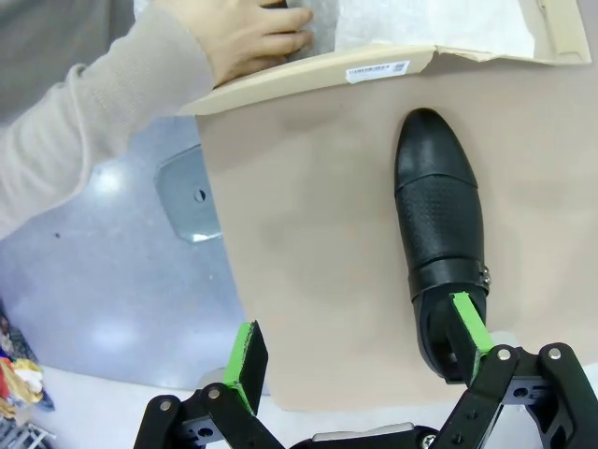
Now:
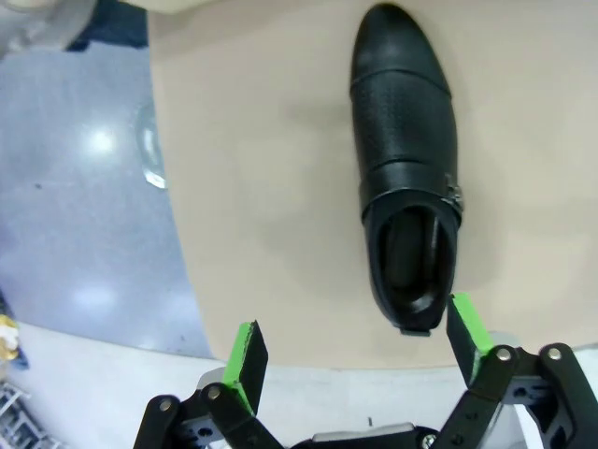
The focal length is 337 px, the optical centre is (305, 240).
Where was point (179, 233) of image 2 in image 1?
[242, 309]
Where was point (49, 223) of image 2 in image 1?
[69, 270]
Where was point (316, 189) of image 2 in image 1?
[365, 270]
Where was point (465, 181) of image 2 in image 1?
[488, 253]
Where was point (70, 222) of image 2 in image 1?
[91, 269]
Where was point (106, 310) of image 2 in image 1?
[132, 352]
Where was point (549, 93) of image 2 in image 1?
[558, 169]
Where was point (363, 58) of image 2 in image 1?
[406, 164]
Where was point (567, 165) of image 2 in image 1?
[572, 228]
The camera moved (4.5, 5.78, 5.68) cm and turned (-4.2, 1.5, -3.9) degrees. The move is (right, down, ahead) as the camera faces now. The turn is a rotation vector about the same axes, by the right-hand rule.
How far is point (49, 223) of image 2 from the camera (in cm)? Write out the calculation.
Same point in image 1: (69, 270)
Lens distortion: too large to triangulate
Depth ≈ 154.2 cm
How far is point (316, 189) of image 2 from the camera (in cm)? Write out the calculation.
Same point in image 1: (365, 270)
Lens distortion: small
Without the rotation = (365, 270) rotated by (4.2, -1.5, 3.9) degrees = (354, 249)
Disparity in y = 249 − 189 = 60 px
Pixels from centre = 249 − 240 = 9 px
Depth = (focal length × move down − pixels from centre × move ahead) / disparity = (337 × 5.78 − 9 × 5.68) / 60 = (1947.86 − 51.12) / 60 = 1896.74 / 60 = 31.6 cm
